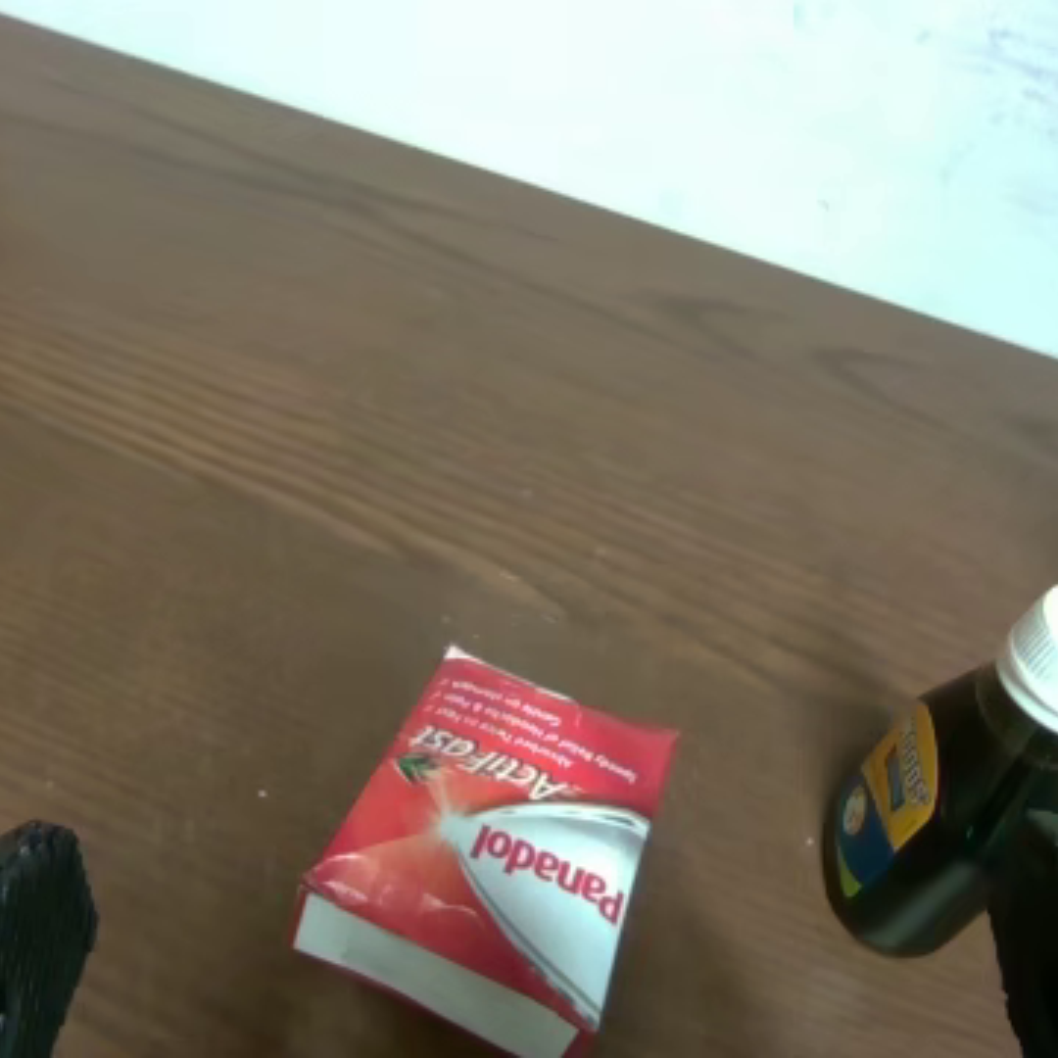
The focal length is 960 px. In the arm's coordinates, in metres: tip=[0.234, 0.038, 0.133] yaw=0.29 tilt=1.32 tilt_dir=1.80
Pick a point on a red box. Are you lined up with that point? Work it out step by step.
Red box: pixel (468, 883)
Spot straight below the gripper: below the picture
Error right in the picture ≈ 0.016 m
Error up in the picture ≈ 0.061 m
Picture right, in the arm's axes = (cos(yaw), sin(yaw)) = (cos(0.29), sin(0.29)) = (0.958, 0.286)
Picture up, in the arm's axes = (-sin(yaw), cos(yaw)) = (-0.286, 0.958)
Move = error right · picture right + error up · picture up = 0.016 · (0.958, 0.286) + 0.061 · (-0.286, 0.958) = (-0.002, 0.063) m
Goal = tip + move = (0.234, 0.038) + (-0.002, 0.063) = (0.232, 0.101) m
Length of the move = √((-0.002)² + 0.063²) = 0.063 m
Lined up (within 0.02 m)? 0.063 ≥ 0.02, so no
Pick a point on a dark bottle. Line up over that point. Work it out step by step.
Dark bottle: pixel (977, 762)
Spot straight below the gripper: below the picture
Error right in the picture ≈ 0.128 m
Error up in the picture ≈ 0.084 m
Picture right, in the arm's axes = (cos(yaw), sin(yaw)) = (cos(0.29), sin(0.29)) = (0.958, 0.286)
Picture up, in the arm's axes = (-sin(yaw), cos(yaw)) = (-0.286, 0.958)
Move = error right · picture right + error up · picture up = 0.128 · (0.958, 0.286) + 0.084 · (-0.286, 0.958) = (0.099, 0.117) m
Goal = tip + move = (0.234, 0.038) + (0.099, 0.117) = (0.333, 0.155) m
Length of the move = √(0.099² + 0.117²) = 0.153 m
Lined up before moving (within 0.02 m)? 0.153 ≥ 0.02, so no
